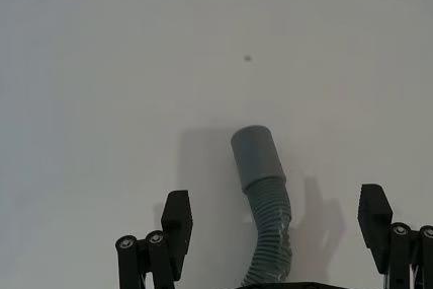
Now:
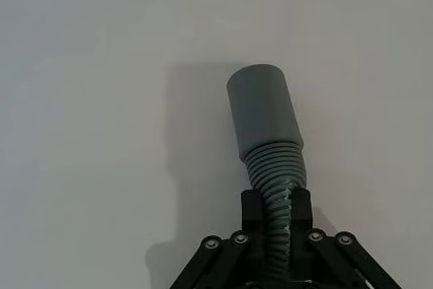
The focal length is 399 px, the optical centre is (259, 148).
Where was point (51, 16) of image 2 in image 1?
[93, 99]
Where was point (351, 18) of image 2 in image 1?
[318, 88]
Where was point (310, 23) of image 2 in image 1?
[288, 94]
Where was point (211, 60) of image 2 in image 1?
[216, 125]
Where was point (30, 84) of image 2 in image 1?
[81, 151]
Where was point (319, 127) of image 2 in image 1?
[298, 170]
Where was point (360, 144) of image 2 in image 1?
[330, 181]
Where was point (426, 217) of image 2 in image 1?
hidden
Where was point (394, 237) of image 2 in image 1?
[358, 249]
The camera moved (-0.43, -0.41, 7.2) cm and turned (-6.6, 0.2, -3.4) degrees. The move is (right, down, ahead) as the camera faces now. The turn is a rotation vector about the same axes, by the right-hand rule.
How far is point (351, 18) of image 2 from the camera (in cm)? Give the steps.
Match in image 1: (318, 88)
Lens distortion: small
Corrected for the turn = (318, 88) rotated by (6.6, -0.2, 3.4) degrees = (323, 44)
Shift in x = 323 − 351 = -28 px
Pixels from centre = 323 − 259 = 64 px
Depth = (focal length × move right − pixels from centre × move ahead) / shift = (399 × (-0.43) − 64 × 7.2) / (-28) = (-171.57 − 460.8) / (-28) = -632.37 / (-28) = 22.6 cm
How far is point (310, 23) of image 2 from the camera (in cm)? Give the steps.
Match in image 1: (288, 94)
Lens distortion: small
Corrected for the turn = (288, 94) rotated by (6.6, -0.2, 3.4) degrees = (292, 48)
Shift in y = 48 − 23 = 25 px
Pixels from centre = 48 − 148 = -100 px
Depth = (focal length × move down − pixels from centre × move ahead) / shift = (399 × (-0.41) − (-100) × 7.2) / 25 = (-163.59 − (-720)) / 25 = 556.41 / 25 = 22.3 cm
